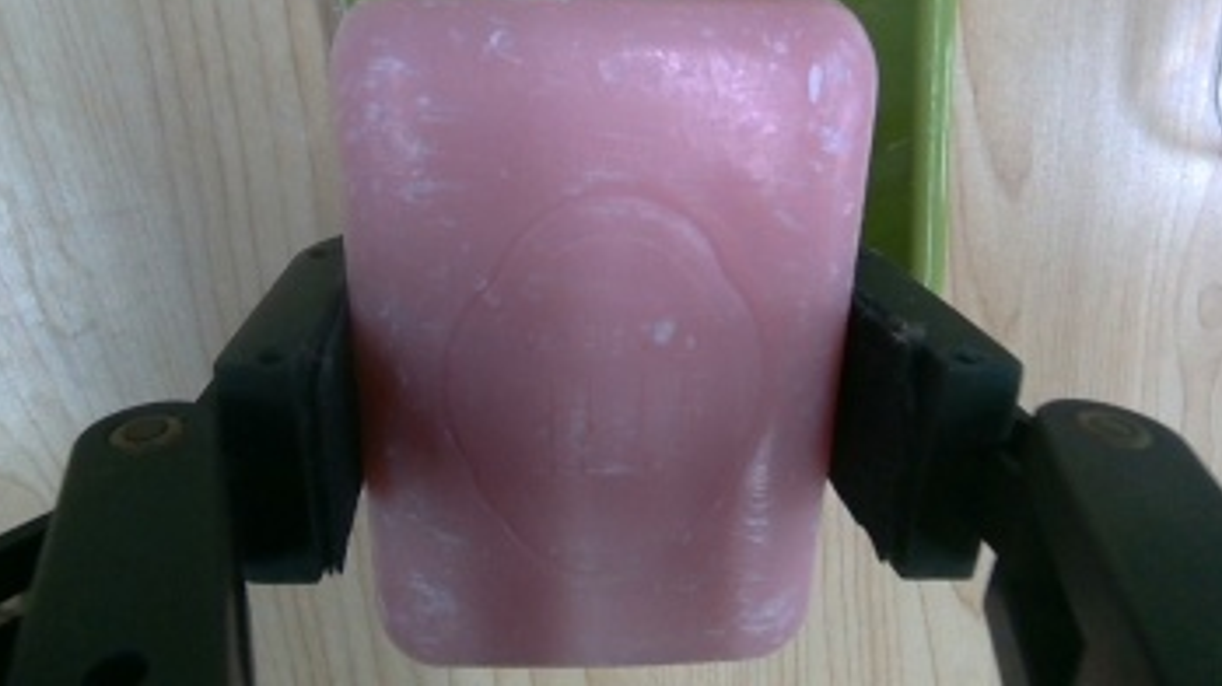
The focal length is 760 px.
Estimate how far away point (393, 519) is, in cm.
7.4
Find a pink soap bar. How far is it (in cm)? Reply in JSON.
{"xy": [607, 138], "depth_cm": 6.0}
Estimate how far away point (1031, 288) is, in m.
0.175
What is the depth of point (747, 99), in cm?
6.0
